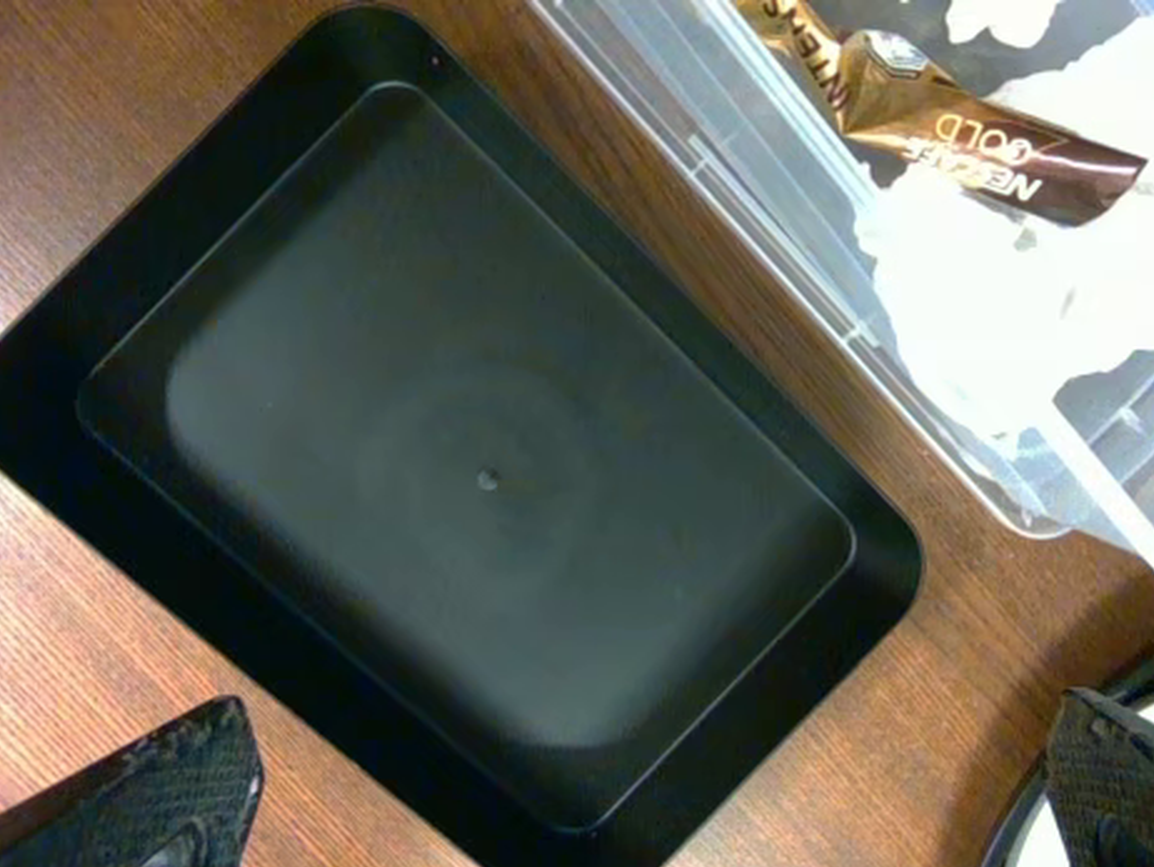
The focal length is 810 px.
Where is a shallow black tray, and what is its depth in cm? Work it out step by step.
Pixel: (365, 396)
Edges: (153, 189), (741, 778)
Size in pixels = sqrt((741 - 153)^2 + (778 - 189)^2) = 832 px
True size: about 27.5 cm
Distance = focal length * true size / size in pixels = 810 * 27.5 / 832 = 26.8 cm
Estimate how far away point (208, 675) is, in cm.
29.5
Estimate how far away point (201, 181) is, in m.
0.255
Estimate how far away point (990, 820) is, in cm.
34.4
